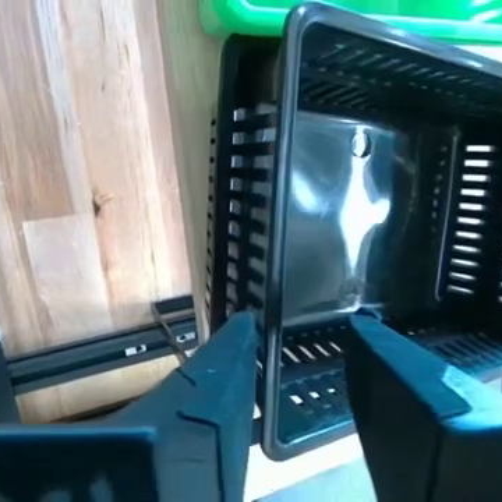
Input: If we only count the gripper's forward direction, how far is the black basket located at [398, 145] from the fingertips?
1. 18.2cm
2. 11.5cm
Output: 2
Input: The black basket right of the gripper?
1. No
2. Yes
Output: 2
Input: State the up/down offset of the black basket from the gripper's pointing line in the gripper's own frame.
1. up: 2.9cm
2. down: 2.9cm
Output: 1
